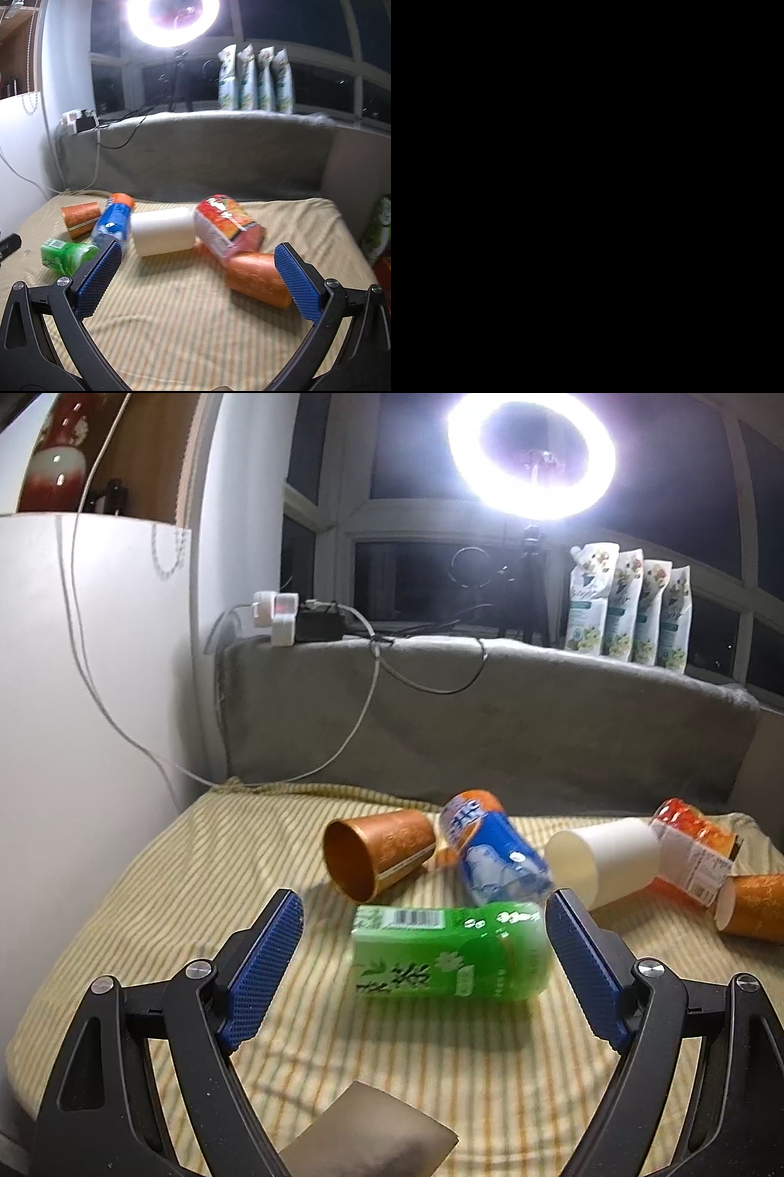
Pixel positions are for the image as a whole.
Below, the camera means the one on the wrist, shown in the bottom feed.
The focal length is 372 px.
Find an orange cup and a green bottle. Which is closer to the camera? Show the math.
Orange cup: at (375, 854), depth ≈ 27.1 cm
Green bottle: at (450, 951), depth ≈ 19.3 cm
Comparison: 19.3 < 27.1
Closer to the camera: green bottle
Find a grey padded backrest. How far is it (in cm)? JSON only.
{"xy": [492, 720], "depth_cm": 45.3}
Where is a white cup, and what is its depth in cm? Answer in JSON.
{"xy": [604, 864], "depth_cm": 25.5}
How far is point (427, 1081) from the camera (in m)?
0.159
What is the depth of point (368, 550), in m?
1.021
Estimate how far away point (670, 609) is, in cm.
52.9
